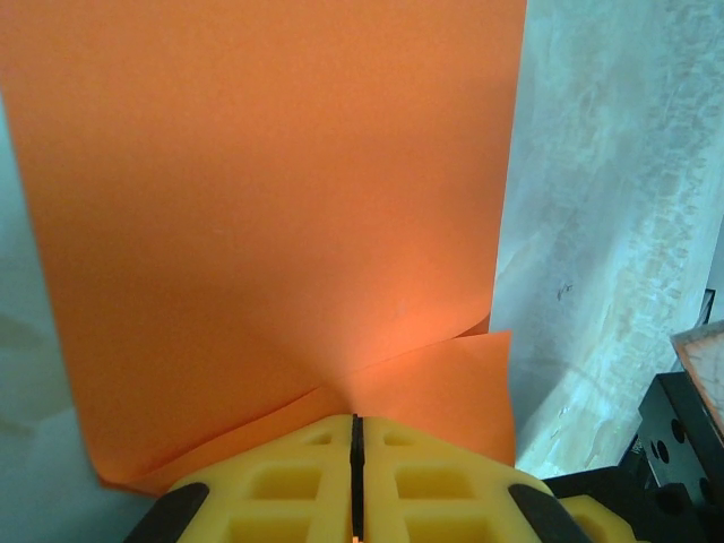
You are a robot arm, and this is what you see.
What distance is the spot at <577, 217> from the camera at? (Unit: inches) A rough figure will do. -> Approximately 7 inches
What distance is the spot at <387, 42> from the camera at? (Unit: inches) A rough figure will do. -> Approximately 3 inches
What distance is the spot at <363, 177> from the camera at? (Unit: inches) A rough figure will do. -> Approximately 3 inches
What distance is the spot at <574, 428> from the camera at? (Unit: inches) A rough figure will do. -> Approximately 9 inches
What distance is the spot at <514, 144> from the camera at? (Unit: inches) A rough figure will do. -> Approximately 5 inches
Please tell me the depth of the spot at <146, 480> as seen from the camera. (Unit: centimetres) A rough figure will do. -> Approximately 6 centimetres
